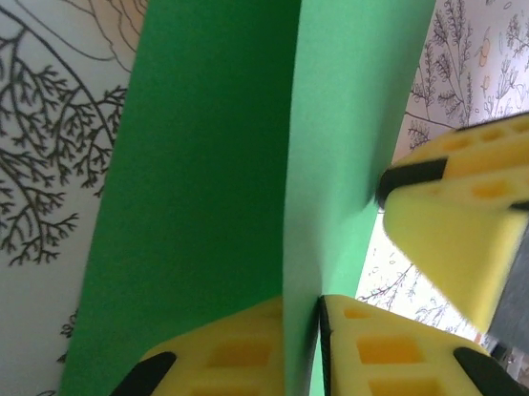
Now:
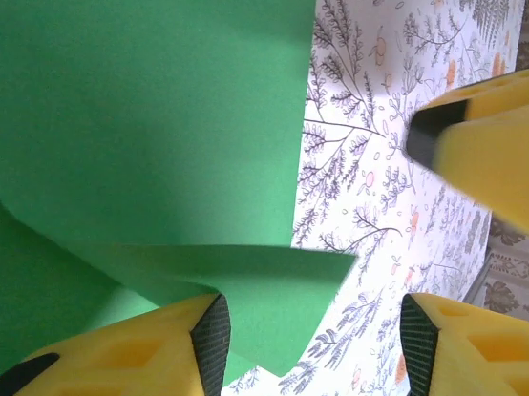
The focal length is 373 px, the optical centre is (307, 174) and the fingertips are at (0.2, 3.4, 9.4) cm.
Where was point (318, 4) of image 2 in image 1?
[441, 0]
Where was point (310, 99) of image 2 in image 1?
[422, 96]
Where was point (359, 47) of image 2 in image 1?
[468, 46]
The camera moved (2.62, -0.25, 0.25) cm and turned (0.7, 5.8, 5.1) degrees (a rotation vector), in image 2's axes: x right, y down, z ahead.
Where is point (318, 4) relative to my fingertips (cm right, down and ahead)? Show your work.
Match in image 1: (441, 0)
Lens distortion: small
With the camera's turn undone = (441, 0) rotated by (-0.7, -5.8, -5.1) degrees = (384, 1)
Parallax in x = 384 - 318 = 66 px
Pixels from centre = 384 - 307 = 77 px
Depth = (focal length * move right - pixels from centre * move ahead) / parallax = (373 * 2.62 - 77 * 0.25) / 66 = (977.26 - 19.25) / 66 = 958.01 / 66 = 14.5 cm
Right of the camera = (x - centre x) * depth / focal length = (318 - 307) * 14.5 / 373 = 0.4 cm
Down from the camera = (y - centre y) * depth / focal length = (4 - 174) * 14.5 / 373 = -6.6 cm
Offset = (right, down, depth) - fingertips = (0.4, -6.6, 14.5) - (0.2, 3.4, 9.4) = (0.2, -10.0, 5.1) cm
Is that point where the fingertips would close? no
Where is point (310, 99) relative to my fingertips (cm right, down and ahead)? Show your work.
Match in image 1: (422, 96)
Lens distortion: small
With the camera's turn undone = (422, 96) rotated by (-0.7, -5.8, -5.1) degrees = (375, 95)
Parallax in x = 375 - 310 = 65 px
Pixels from centre = 375 - 307 = 68 px
Depth = (focal length * move right - pixels from centre * move ahead) / parallax = (373 * 2.62 - 68 * 0.25) / 65 = (977.26 - 17) / 65 = 960.26 / 65 = 14.8 cm
Right of the camera = (x - centre x) * depth / focal length = (310 - 307) * 14.8 / 373 = 0.1 cm
Down from the camera = (y - centre y) * depth / focal length = (99 - 174) * 14.8 / 373 = -3.0 cm
Offset = (right, down, depth) - fingertips = (0.1, -3.0, 14.8) - (0.2, 3.4, 9.4) = (-0.1, -6.4, 5.4) cm
Is that point where the fingertips would close? no
